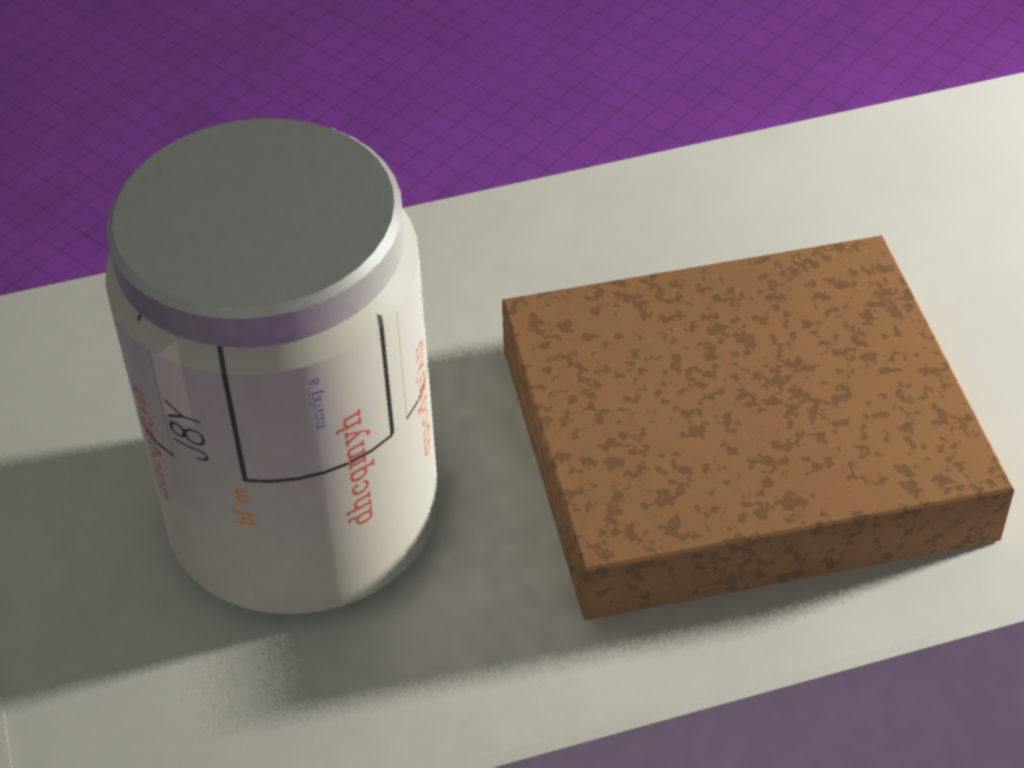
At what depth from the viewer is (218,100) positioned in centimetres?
153.7

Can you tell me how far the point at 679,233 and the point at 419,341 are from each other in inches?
7.49

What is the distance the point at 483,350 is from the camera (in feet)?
2.204

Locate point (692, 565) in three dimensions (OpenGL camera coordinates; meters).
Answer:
(0.056, -0.056, -0.581)

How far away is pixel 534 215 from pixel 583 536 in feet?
0.589

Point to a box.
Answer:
[747, 426]

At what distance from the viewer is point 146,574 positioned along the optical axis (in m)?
0.607

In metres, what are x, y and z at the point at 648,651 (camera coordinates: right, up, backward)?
(0.042, -0.083, -0.583)

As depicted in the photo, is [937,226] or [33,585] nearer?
[33,585]

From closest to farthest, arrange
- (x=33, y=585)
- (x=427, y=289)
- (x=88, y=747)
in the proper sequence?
(x=88, y=747) → (x=33, y=585) → (x=427, y=289)

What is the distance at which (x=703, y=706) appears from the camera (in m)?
0.569

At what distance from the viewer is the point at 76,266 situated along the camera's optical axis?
4.619 feet

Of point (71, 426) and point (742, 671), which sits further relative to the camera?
point (71, 426)

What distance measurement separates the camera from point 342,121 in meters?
1.516

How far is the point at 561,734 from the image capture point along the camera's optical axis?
56.4 cm

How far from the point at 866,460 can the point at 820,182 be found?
0.167 metres

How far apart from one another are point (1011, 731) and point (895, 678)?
0.075 m

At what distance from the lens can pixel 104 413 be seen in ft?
2.150
